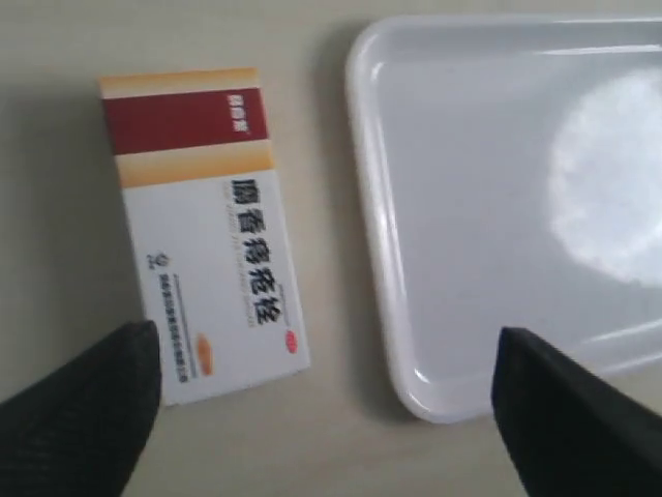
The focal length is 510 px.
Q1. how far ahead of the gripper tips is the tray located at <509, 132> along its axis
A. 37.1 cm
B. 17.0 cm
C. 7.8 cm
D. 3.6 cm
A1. B

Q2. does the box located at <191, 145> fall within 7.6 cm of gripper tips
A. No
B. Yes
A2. A

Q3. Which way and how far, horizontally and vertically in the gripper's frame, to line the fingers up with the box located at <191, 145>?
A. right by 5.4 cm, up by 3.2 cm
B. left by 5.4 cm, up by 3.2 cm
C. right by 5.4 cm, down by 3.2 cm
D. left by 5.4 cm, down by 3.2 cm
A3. B

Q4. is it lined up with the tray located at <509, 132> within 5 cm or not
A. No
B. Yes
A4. A

